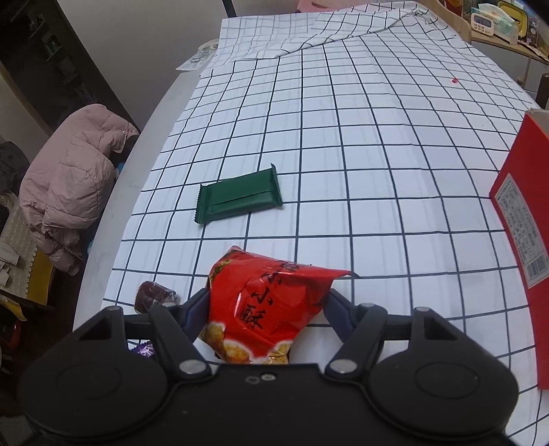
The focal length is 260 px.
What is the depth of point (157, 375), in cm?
5.0
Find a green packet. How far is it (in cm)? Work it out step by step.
Position in the image: (256, 191)
Endpoints: (197, 203), (278, 184)
Apparent size = sqrt((278 - 197)^2 + (203 - 184)^2) = 83 px
Real size: about 8.8 cm
Depth = focal length * real size / apparent size = 260 * 8.8 / 83 = 27.6 cm
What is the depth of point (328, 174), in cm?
25.4
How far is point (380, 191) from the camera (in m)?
0.23
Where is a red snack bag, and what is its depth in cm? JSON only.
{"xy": [261, 299], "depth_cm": 12.2}
